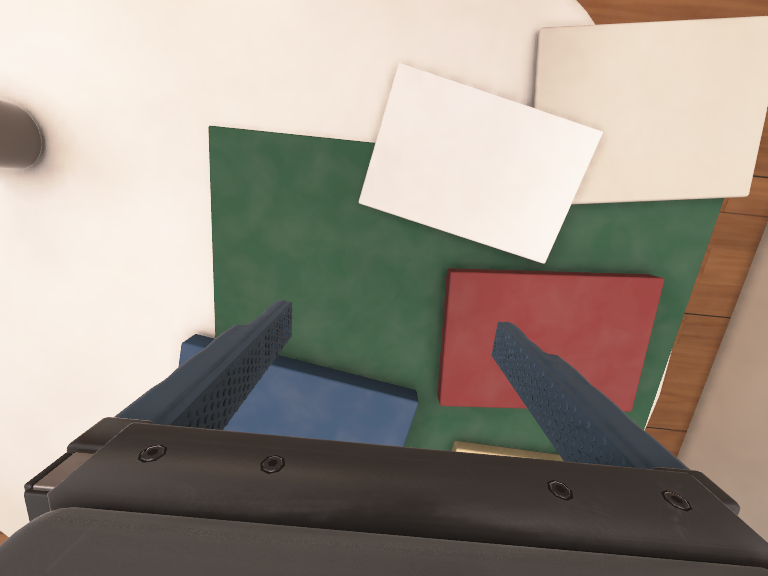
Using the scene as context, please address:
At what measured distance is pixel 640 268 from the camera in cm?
44.5

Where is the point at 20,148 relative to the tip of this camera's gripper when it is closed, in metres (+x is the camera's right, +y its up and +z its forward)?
(-0.444, 0.194, 0.184)

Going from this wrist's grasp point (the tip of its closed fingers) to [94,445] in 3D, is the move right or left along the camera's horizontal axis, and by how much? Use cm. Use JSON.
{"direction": "left", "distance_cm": 7.5}

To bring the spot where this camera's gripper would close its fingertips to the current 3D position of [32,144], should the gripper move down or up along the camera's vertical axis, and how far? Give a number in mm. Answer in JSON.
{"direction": "up", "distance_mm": 204}

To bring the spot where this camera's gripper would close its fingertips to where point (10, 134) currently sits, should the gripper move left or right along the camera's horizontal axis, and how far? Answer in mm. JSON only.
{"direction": "left", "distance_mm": 439}

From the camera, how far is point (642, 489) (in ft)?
0.22

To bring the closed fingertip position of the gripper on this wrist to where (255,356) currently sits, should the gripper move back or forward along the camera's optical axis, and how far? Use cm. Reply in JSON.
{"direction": "back", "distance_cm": 5.9}

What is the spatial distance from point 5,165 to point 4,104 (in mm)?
69

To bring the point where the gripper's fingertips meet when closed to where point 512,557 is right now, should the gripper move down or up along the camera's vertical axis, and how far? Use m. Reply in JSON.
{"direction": "down", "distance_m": 0.017}

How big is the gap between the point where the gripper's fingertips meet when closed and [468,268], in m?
0.27

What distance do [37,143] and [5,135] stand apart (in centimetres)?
3.6

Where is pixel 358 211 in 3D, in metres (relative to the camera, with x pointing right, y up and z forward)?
(-0.034, 0.101, 0.430)

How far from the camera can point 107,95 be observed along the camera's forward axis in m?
0.40

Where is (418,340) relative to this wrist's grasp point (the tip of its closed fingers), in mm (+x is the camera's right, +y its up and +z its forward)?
(44, -51, 268)

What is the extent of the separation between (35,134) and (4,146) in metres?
0.04

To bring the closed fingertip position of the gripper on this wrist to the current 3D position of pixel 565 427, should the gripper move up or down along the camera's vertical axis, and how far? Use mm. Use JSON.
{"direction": "down", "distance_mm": 27}

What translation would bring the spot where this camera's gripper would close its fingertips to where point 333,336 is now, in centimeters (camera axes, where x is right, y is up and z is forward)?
(-8.0, -4.5, 26.8)

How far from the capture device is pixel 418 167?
0.41 m

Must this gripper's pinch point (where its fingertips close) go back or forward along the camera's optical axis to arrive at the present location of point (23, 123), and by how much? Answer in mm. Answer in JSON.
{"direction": "forward", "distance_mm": 184}

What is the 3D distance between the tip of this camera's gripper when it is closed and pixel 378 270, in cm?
24.8
